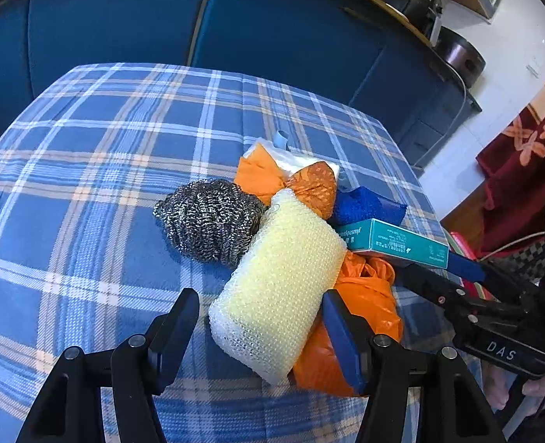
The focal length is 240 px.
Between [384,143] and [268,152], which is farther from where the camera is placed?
[384,143]

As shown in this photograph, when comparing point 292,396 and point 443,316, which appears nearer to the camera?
point 292,396

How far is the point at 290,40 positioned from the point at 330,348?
0.566 meters

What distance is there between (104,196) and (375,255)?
0.594ft

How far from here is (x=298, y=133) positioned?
25.7 centimetres

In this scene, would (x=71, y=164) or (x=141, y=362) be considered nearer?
(x=141, y=362)

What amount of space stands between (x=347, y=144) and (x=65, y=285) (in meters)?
0.315

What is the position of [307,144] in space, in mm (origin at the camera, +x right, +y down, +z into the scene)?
(38, -83, 250)

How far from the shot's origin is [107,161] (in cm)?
15.0

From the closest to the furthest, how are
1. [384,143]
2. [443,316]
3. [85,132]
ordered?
[85,132]
[443,316]
[384,143]

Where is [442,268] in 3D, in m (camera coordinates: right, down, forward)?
(0.132, 0.035, 0.150)

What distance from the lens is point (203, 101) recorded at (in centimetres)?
23.7

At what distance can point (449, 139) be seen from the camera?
37.49 inches

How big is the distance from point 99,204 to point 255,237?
0.109 metres

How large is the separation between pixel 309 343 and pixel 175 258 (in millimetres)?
87

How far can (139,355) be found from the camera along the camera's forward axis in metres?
0.062

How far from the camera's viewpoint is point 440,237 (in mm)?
254

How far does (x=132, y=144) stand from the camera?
0.549ft

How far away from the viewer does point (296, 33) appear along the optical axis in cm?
41.2

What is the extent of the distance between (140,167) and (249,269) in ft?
0.397

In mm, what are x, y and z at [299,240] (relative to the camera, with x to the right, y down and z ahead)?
(13, 9, 114)

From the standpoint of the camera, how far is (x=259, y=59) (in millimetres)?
450

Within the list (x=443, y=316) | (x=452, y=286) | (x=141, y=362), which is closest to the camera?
(x=141, y=362)
